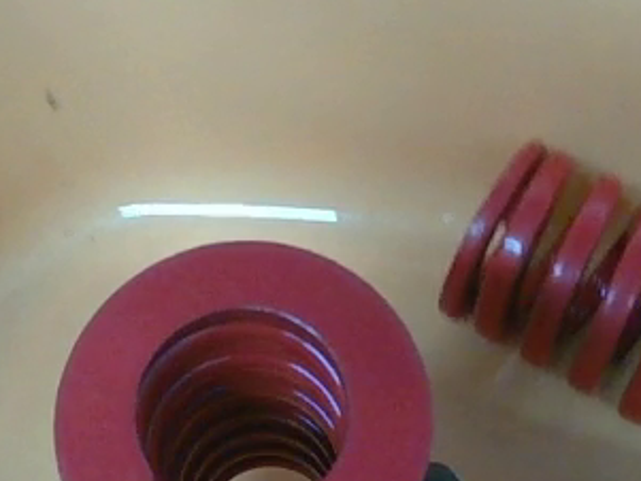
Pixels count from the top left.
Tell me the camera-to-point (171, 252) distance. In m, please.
0.140 metres
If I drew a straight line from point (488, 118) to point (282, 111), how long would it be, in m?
0.030 metres
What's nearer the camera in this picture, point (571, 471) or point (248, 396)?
point (248, 396)
